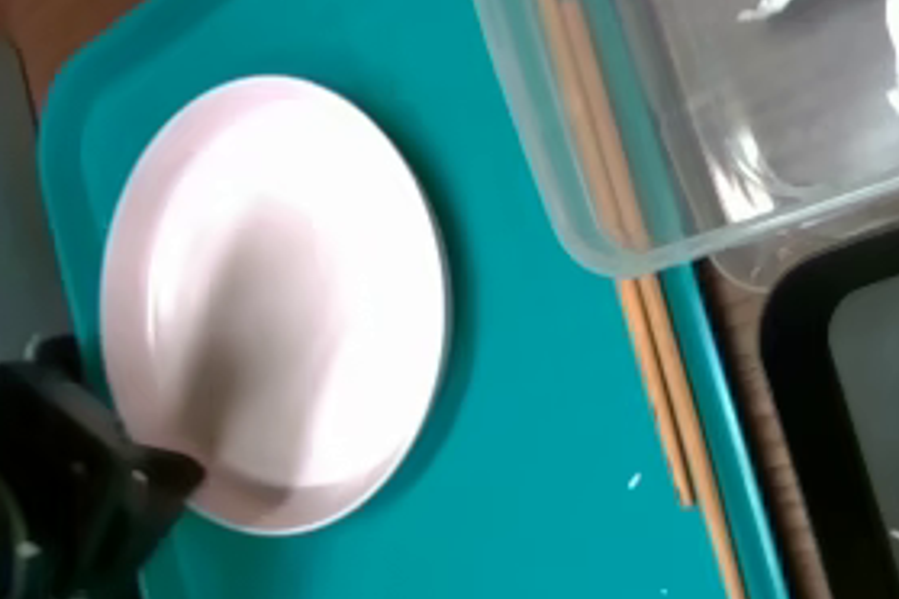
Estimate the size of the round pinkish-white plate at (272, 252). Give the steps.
Physical span ≈ 19.1 cm
Edge pixels: (273, 78), (273, 532)
Apparent span = 532 - 78 = 454 px
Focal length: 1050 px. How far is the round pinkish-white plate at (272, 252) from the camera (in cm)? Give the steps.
Depth = focal length · physical span / apparent span = 1050 · 19.1 / 454 = 44.2 cm
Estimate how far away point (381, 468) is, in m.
0.418
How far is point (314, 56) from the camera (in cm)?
43.2
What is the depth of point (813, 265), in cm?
32.7
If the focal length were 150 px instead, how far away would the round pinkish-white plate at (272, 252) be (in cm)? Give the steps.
Depth = focal length · physical span / apparent span = 150 · 19.1 / 454 = 6.3 cm
